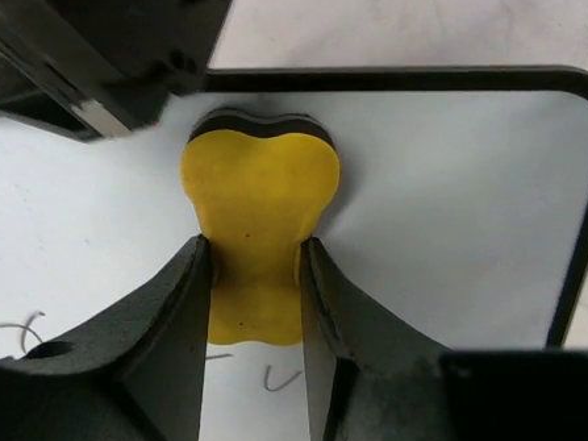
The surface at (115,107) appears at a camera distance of 79mm.
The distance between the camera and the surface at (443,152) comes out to 141mm.
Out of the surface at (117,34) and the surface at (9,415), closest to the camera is the surface at (9,415).
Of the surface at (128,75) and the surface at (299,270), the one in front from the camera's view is the surface at (128,75).
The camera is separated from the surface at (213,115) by 136mm.
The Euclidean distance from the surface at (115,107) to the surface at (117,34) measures 12mm.
